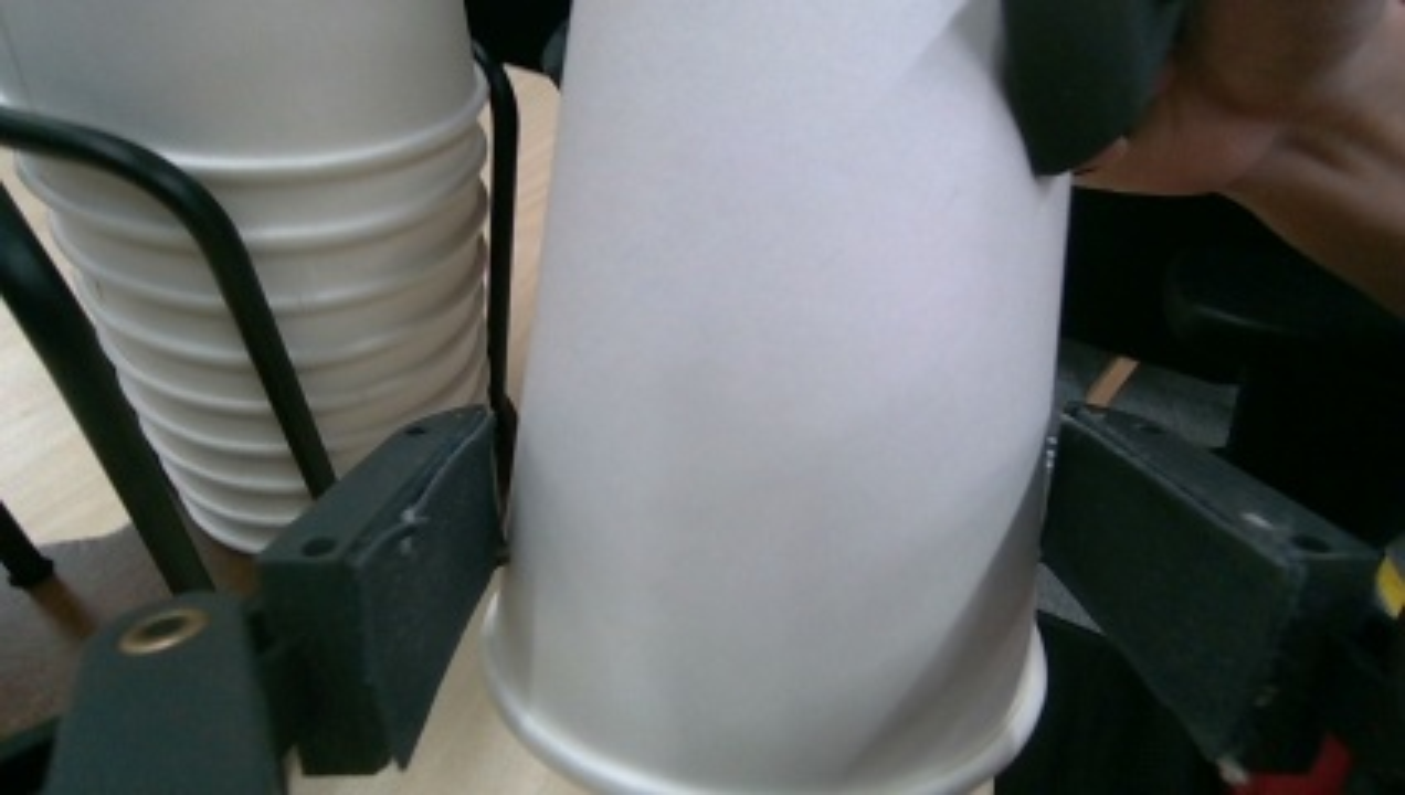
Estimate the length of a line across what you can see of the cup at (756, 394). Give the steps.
Physical size ≈ 6.1 cm
Endpoints: (526, 384), (1052, 409)
Size in the image = √((1052 − 526)² + (409 − 384)²) = 527 px
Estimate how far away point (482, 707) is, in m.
0.183
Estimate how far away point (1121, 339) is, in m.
1.382
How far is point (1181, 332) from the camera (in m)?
0.308
